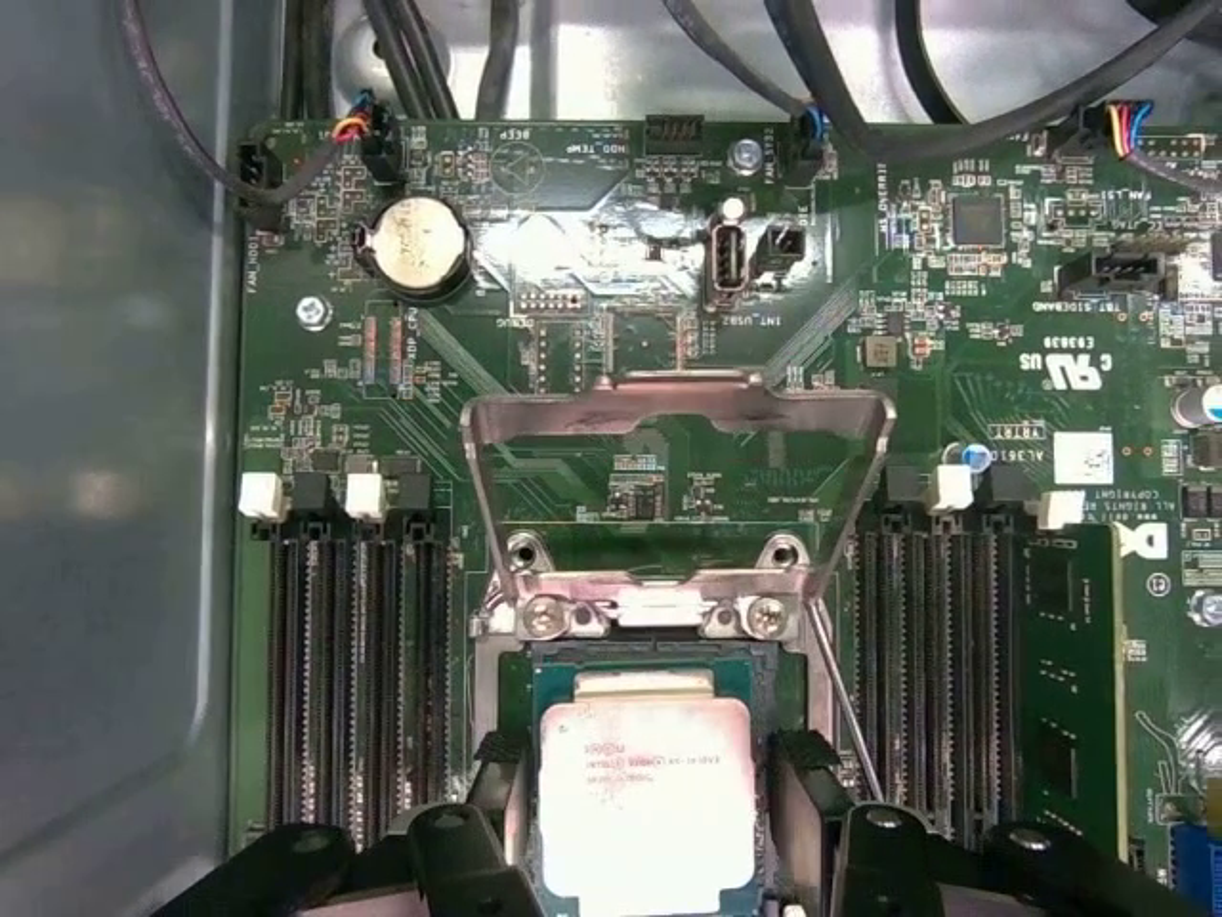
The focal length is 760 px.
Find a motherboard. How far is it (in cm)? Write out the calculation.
Location: (1020, 295)
Edge pixels: (724, 719), (747, 123)
Size in the image = sqrt((747 - 724)^2 + (719 - 123)^2) = 596 px
Real size: about 12.9 cm
Depth = focal length * real size / size in the image = 760 * 12.9 / 596 = 16.4 cm
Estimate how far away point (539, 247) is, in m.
0.167
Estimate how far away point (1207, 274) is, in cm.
16.8
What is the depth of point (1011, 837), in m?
0.099
